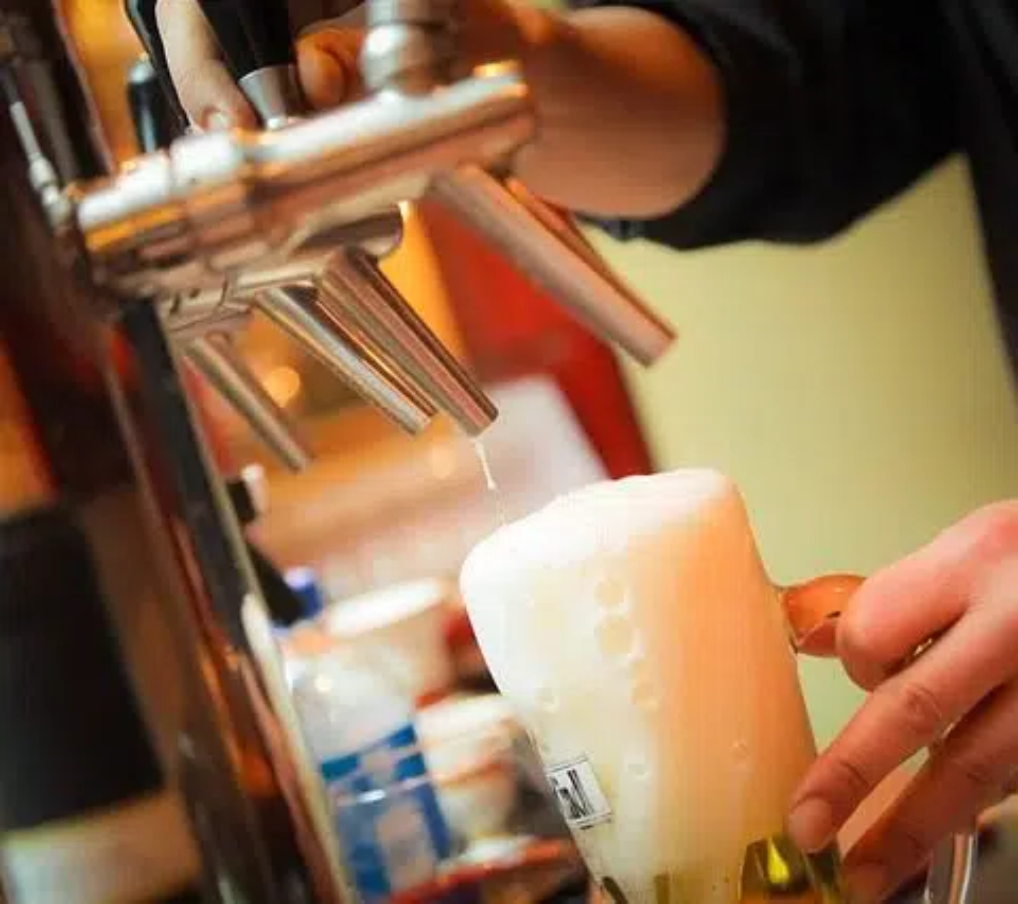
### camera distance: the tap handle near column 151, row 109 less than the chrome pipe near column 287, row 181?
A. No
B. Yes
A

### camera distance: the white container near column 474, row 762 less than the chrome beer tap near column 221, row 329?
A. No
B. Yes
A

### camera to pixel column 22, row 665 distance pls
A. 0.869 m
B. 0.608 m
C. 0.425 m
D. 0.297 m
A

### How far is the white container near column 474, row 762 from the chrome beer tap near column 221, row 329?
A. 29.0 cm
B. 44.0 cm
B

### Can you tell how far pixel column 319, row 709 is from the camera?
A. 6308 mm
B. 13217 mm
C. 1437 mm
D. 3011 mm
C

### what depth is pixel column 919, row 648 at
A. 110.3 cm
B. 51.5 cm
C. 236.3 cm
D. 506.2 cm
A

